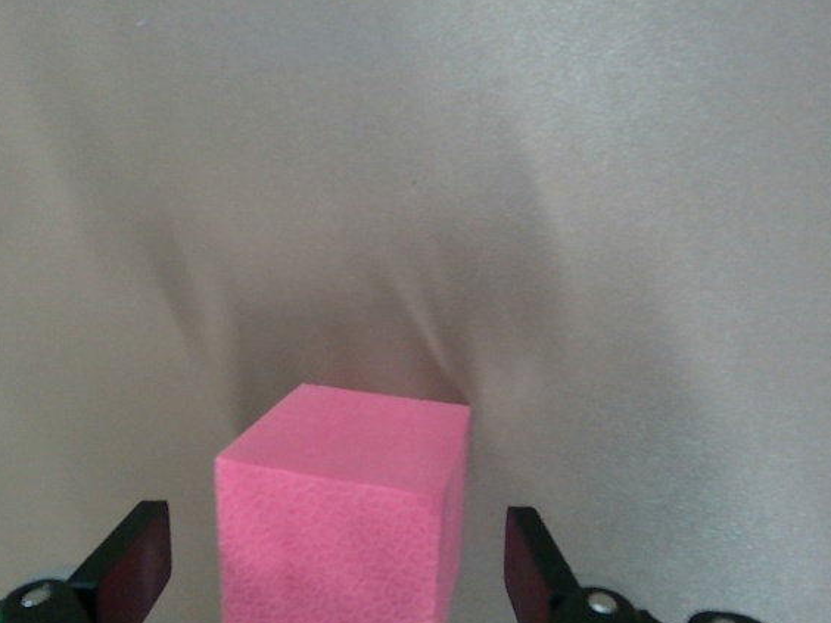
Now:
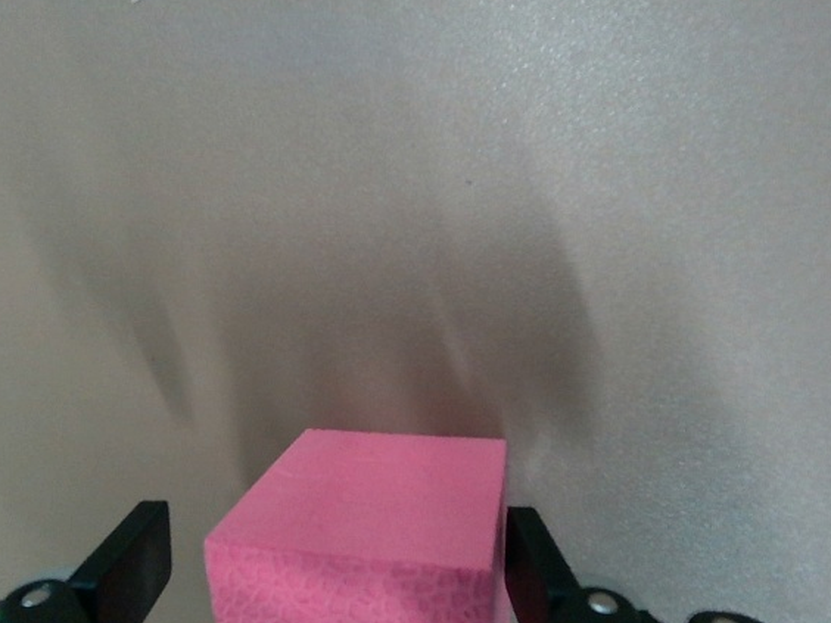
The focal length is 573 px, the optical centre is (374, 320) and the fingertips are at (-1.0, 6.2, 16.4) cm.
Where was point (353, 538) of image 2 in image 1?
[337, 465]
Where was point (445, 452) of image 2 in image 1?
[418, 411]
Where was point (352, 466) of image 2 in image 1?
[337, 415]
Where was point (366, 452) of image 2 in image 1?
[351, 405]
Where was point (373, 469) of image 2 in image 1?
[354, 419]
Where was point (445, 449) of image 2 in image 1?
[418, 409]
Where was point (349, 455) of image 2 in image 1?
[337, 406]
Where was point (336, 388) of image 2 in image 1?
[328, 351]
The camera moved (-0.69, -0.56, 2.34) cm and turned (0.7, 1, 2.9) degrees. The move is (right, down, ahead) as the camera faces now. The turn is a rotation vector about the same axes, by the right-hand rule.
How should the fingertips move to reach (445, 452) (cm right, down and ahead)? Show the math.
In image 1: (418, 411)
Lens distortion: small
Corrected for the turn = (418, 411) rotated by (-0.7, -1, -2.9) degrees = (413, 416)
Disparity in y = 416 - 452 = -36 px
Pixels from centre = 416 - 320 = 96 px
Depth = (focal length * move down - pixels from centre * move ahead) / disparity = (573 * (-0.56) - 96 * 2.34) / (-36) = (-320.88 - 224.64) / (-36) = -545.52 / (-36) = 15.2 cm
Right of the camera = (x - centre x) * depth / focal length = (445 - 374) * 15.2 / 573 = 1.9 cm
Down from the camera = (y - centre y) * depth / focal length = (452 - 320) * 15.2 / 573 = 3.5 cm
Offset = (right, down, depth) - fingertips = (1.9, 3.5, 15.2) - (-1.0, 6.2, 16.4) = (2.9, -2.7, -1.2) cm
Would the fingertips close on that exact spot? no
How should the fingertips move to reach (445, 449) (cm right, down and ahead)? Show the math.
In image 1: (418, 409)
Lens distortion: small
Corrected for the turn = (418, 409) rotated by (-0.7, -1, -2.9) degrees = (413, 414)
Disparity in y = 414 - 449 = -35 px
Pixels from centre = 414 - 320 = 94 px
Depth = (focal length * move down - pixels from centre * move ahead) / disparity = (573 * (-0.56) - 94 * 2.34) / (-35) = (-320.88 - 219.96) / (-35) = -540.84 / (-35) = 15.5 cm
Right of the camera = (x - centre x) * depth / focal length = (445 - 374) * 15.5 / 573 = 1.9 cm
Down from the camera = (y - centre y) * depth / focal length = (449 - 320) * 15.5 / 573 = 3.5 cm
Offset = (right, down, depth) - fingertips = (1.9, 3.5, 15.5) - (-1.0, 6.2, 16.4) = (2.9, -2.7, -0.9) cm
Would the fingertips close on that exact spot? no
